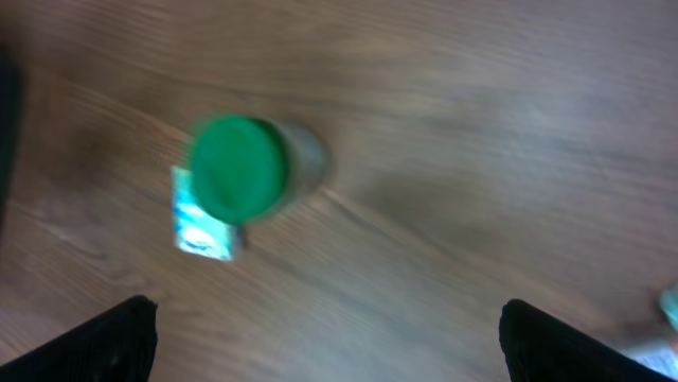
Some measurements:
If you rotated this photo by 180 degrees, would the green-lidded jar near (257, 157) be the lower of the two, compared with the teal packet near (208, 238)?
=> yes
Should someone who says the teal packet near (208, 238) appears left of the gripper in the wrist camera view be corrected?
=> no
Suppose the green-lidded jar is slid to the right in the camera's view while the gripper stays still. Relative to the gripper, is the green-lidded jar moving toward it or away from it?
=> toward it
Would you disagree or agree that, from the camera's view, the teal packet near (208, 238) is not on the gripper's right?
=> agree
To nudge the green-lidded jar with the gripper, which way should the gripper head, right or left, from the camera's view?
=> left
